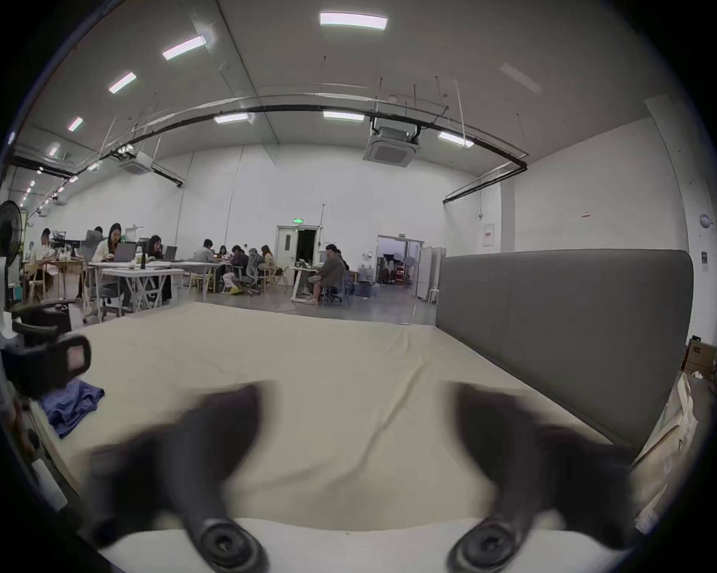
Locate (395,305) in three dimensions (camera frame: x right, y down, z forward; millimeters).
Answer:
(979, 512, 5637)

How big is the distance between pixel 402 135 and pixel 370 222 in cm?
394.6

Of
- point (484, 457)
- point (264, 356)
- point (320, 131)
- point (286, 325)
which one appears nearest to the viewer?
point (484, 457)

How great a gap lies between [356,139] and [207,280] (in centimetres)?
638.4

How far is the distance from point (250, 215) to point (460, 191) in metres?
8.085

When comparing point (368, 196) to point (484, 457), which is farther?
point (368, 196)

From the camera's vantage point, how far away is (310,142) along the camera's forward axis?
656.6cm

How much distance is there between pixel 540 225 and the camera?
17.080ft

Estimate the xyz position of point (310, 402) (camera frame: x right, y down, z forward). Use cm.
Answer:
(-12.8, 30.9, 51.1)

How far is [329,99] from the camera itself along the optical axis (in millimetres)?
4154

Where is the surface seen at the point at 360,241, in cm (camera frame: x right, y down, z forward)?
(5.9, -156.6, 730.4)

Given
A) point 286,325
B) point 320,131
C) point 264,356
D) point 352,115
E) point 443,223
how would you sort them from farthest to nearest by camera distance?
1. point 443,223
2. point 320,131
3. point 352,115
4. point 286,325
5. point 264,356

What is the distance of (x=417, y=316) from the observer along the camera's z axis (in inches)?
177.61

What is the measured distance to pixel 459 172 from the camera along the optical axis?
7408 mm

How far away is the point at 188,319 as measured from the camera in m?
0.964

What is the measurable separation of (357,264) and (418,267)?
2.221 m

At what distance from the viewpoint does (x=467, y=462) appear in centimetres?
30.4

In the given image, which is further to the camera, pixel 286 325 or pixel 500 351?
pixel 286 325

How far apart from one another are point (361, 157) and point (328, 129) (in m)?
1.675

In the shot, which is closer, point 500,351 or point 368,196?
point 500,351

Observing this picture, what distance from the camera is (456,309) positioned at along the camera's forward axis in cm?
121.4

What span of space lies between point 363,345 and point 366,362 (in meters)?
0.201

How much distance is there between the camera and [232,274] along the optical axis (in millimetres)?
4335
